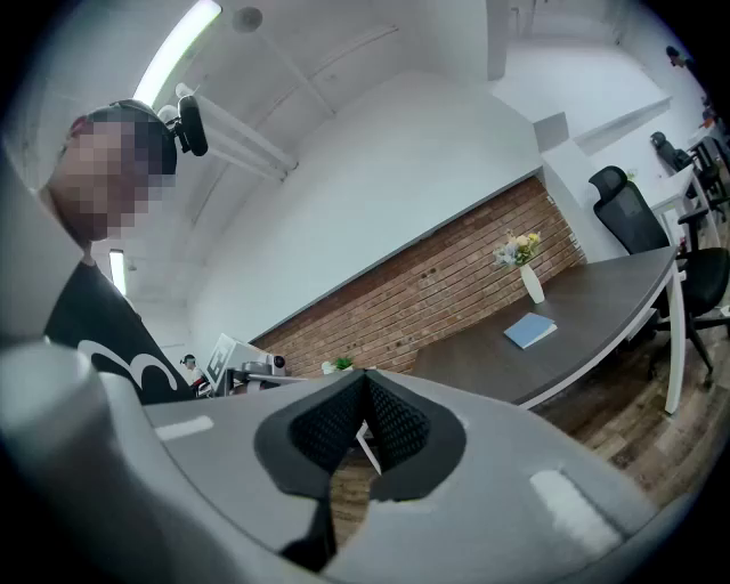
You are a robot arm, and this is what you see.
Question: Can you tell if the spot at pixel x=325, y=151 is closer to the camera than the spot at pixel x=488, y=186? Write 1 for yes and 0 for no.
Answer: 0

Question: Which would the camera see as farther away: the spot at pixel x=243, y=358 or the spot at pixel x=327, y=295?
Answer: The spot at pixel x=327, y=295.

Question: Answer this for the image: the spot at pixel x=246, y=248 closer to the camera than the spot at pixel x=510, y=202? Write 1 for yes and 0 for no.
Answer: 0

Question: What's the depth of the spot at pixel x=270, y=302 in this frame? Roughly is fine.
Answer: Roughly 1.5 metres.

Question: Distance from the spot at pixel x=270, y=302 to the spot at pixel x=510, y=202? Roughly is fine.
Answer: Roughly 2.1 metres.

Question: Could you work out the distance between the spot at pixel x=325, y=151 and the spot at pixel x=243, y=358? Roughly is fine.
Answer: Roughly 1.8 metres.

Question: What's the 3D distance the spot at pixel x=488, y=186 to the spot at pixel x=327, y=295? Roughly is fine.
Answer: Roughly 1.4 metres.

